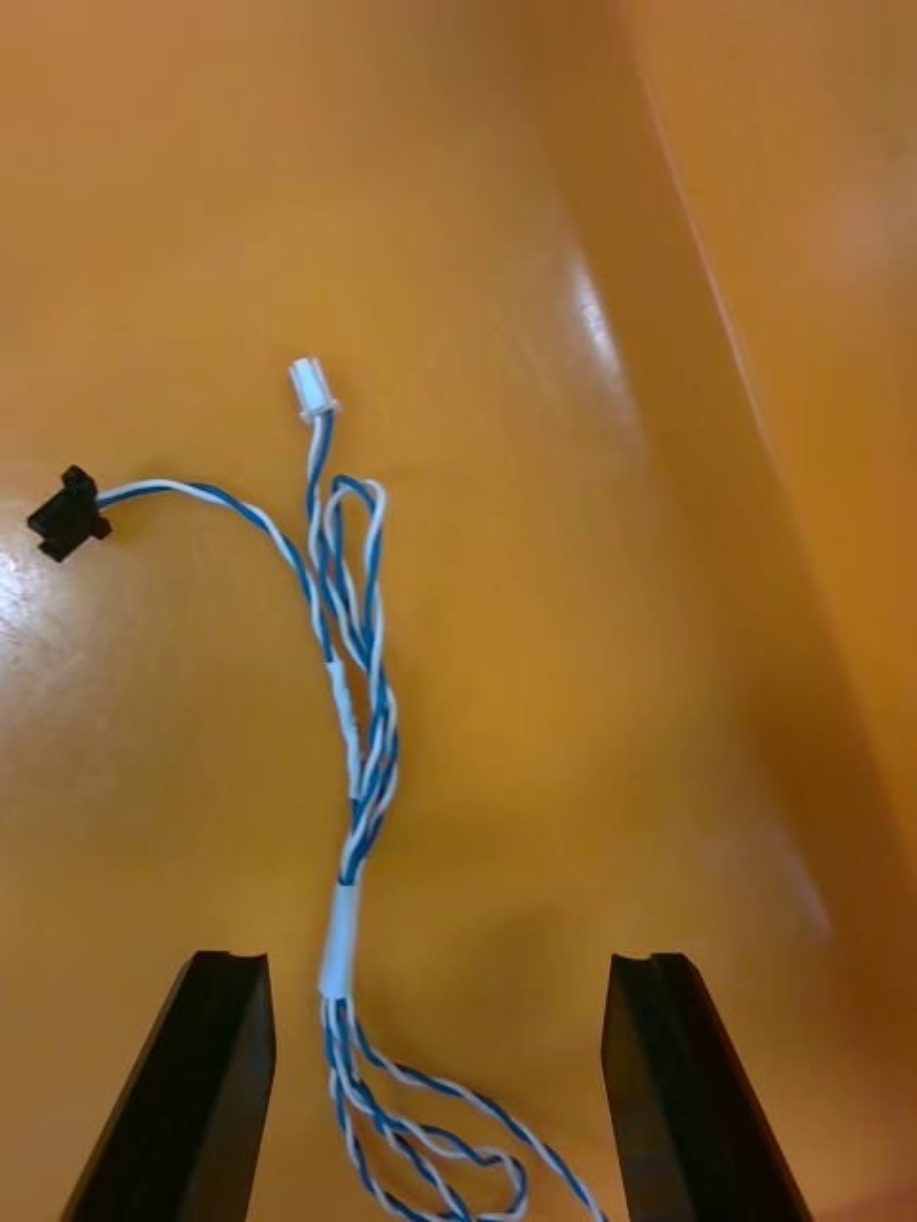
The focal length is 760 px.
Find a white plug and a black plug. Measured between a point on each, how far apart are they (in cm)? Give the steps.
White plug: at (312, 394), depth ≈ 11.3 cm
Black plug: at (67, 514), depth ≈ 11.0 cm
Gap in the image plane ≈ 4.0 cm
Depth gap = 11.3 − 11.0 = 0.3 cm
Total distance = √(gap in the image plane² + depth gap²) = √(4.0² + 0.3²) = 4.0 cm
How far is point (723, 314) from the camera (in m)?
0.12
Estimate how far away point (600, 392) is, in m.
0.12
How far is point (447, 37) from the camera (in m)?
0.11
